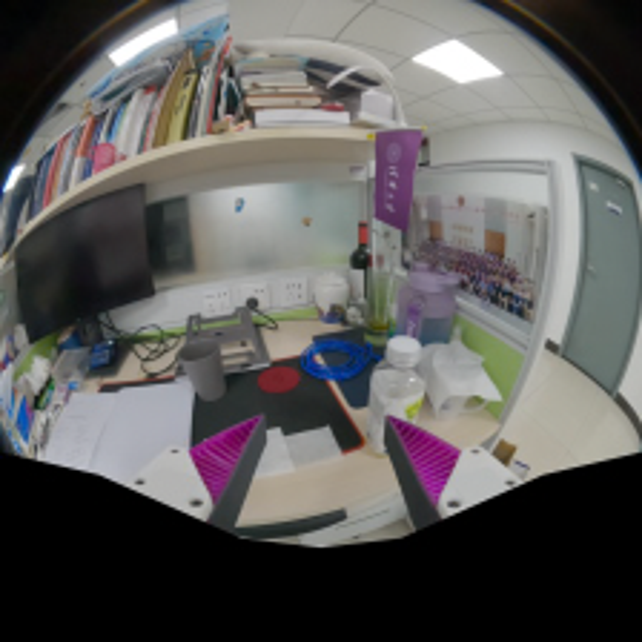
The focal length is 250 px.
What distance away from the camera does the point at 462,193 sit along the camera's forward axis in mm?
333

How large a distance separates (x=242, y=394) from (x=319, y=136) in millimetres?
520

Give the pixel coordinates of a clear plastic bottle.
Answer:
(399, 374)

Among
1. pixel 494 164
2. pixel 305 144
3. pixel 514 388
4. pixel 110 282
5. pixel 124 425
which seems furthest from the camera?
pixel 110 282

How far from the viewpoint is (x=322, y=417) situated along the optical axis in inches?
15.58

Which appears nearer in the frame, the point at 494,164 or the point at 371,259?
the point at 494,164

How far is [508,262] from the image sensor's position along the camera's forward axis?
0.942ft

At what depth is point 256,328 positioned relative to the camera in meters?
0.706

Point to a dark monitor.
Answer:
[96,253]

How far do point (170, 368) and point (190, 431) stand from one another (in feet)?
0.779

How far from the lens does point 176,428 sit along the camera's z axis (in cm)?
35.1

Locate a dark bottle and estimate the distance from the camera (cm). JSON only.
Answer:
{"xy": [362, 279], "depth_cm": 70.1}

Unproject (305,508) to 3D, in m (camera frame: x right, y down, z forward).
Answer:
(-0.022, 0.235, 0.244)

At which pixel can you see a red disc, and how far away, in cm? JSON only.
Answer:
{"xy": [279, 376], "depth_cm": 49.8}

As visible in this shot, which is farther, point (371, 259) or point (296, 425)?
point (371, 259)

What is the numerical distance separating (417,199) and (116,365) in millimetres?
858

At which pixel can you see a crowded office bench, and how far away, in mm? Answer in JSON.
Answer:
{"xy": [462, 425], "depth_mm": 349}

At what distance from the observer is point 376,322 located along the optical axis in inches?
24.40

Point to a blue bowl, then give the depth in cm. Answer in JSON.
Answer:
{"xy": [342, 356], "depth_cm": 56.6}

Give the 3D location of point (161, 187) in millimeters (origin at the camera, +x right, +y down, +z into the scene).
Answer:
(-444, -365, 509)

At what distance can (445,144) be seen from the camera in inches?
21.78

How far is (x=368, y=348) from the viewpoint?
0.583m

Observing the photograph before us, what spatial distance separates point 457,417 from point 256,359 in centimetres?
43.1
